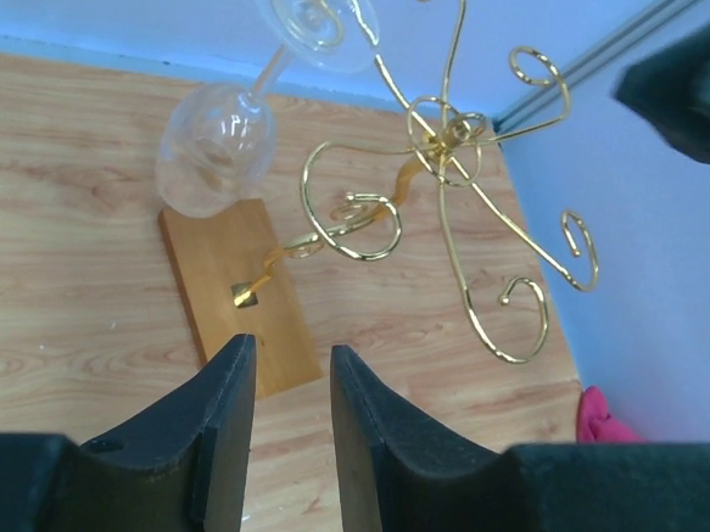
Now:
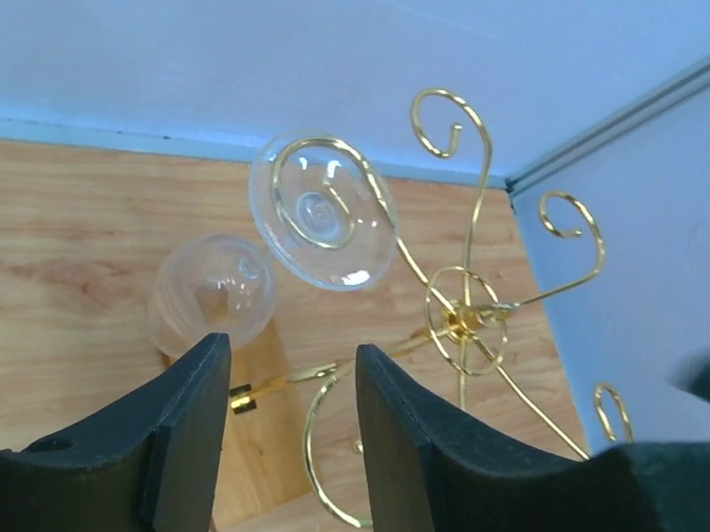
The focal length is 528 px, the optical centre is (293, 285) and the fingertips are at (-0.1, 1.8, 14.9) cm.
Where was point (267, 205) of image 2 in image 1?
[264, 3]
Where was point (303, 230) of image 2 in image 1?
[300, 27]
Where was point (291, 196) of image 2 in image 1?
[287, 0]
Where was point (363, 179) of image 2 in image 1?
out of view
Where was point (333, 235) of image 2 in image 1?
[325, 35]
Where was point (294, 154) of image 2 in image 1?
out of view
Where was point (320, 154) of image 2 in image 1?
out of view
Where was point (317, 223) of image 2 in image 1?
[311, 24]
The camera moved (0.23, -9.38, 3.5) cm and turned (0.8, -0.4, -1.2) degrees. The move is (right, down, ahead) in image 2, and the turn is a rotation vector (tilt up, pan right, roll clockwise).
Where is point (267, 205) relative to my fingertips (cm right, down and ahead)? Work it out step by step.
Same point in image 1: (264, 3)
Lens distortion: small
Corrected for the turn = (264, 3) rotated by (-0.8, 0.4, 1.2) degrees = (274, 12)
Disparity in y = 12 - 205 = -193 px
Pixels from centre = 12 - 285 = -273 px
Depth = (focal length · move down - pixels from centre · move ahead) / disparity = (528 · (-9.38) - (-273) · 3.5) / (-193) = (-4952.64 - (-955.5)) / (-193) = -3997.14 / (-193) = 20.7 cm
Right of the camera = (x - centre x) · depth / focal length = (267 - 293) · 20.7 / 528 = -1.0 cm
Down from the camera = (y - centre y) · depth / focal length = (205 - 285) · 20.7 / 528 = -3.1 cm
Offset = (right, down, depth) - fingertips = (-1.0, -3.1, 20.7) - (-0.1, 1.8, 14.9) = (-0.9, -4.9, 5.8) cm
If I closed now, would that point be between the fingertips? no
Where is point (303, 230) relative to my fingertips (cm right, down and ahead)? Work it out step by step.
Same point in image 1: (300, 27)
Lens distortion: small
Corrected for the turn = (300, 27) rotated by (-0.8, 0.4, 1.2) degrees = (309, 36)
Disparity in y = 36 - 230 = -194 px
Pixels from centre = 36 - 285 = -249 px
Depth = (focal length · move down - pixels from centre · move ahead) / disparity = (528 · (-9.38) - (-249) · 3.5) / (-194) = (-4952.64 - (-871.5)) / (-194) = -4081.14 / (-194) = 21.0 cm
Right of the camera = (x - centre x) · depth / focal length = (303 - 293) · 21.0 / 528 = 0.4 cm
Down from the camera = (y - centre y) · depth / focal length = (230 - 285) · 21.0 / 528 = -2.2 cm
Offset = (right, down, depth) - fingertips = (0.4, -2.2, 21.0) - (-0.1, 1.8, 14.9) = (0.5, -4.0, 6.1) cm
If I closed now, would that point be between the fingertips? no
